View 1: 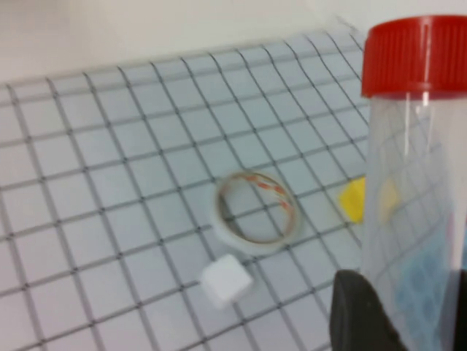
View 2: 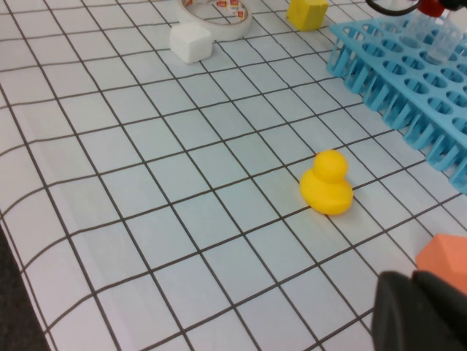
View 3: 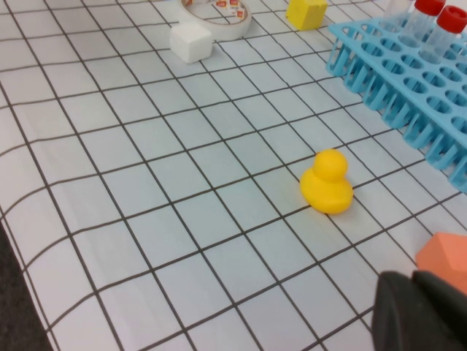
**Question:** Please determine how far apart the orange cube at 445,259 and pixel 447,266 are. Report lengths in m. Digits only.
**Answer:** 0.006

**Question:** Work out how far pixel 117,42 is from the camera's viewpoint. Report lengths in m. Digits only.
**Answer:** 0.484

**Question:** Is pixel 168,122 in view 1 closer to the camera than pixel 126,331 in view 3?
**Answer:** nope

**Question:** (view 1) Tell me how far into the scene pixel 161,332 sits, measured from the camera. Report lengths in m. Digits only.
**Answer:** 0.385

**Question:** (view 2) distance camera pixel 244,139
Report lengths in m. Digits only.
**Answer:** 0.429

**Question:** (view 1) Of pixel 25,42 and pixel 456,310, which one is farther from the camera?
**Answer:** pixel 25,42

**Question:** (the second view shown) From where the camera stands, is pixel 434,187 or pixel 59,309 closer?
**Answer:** pixel 59,309

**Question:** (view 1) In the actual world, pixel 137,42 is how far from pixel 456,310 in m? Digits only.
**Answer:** 0.539

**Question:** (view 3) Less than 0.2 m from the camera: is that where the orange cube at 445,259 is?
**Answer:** nope

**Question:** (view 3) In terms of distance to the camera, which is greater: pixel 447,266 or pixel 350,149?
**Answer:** pixel 350,149

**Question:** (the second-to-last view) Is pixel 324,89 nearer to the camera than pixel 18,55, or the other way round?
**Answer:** pixel 18,55

